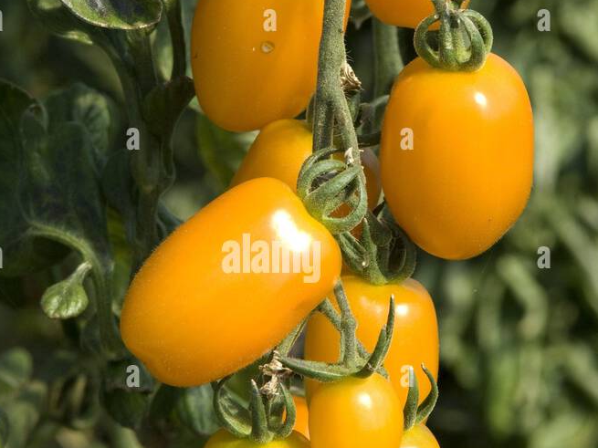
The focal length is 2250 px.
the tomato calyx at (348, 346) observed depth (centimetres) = 38
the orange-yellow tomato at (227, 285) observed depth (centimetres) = 38
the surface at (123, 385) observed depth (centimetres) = 44
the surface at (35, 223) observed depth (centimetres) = 45
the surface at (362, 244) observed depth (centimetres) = 40
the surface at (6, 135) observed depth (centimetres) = 46
